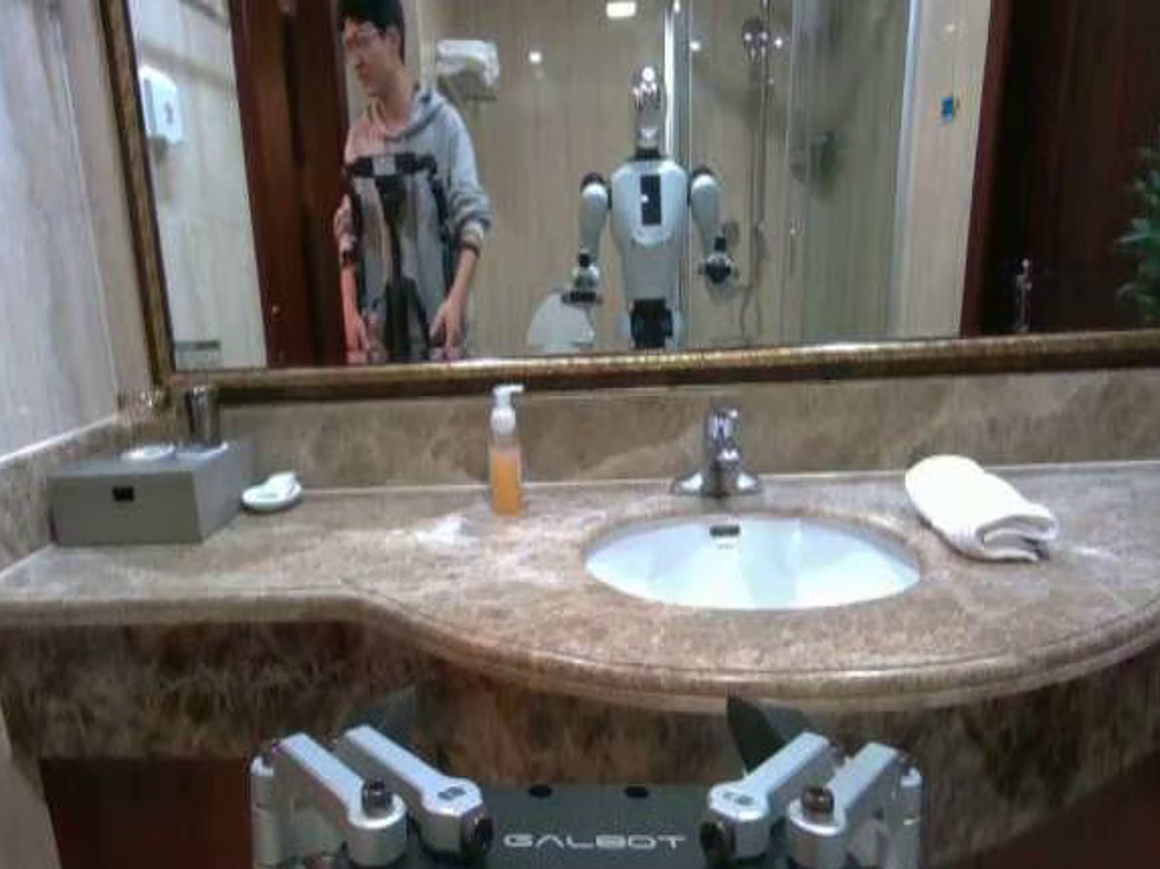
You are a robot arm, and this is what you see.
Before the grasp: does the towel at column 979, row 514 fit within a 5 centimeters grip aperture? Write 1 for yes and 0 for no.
0
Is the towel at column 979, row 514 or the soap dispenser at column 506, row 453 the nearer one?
The towel
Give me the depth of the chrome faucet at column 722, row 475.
Approx. 106.6 centimeters
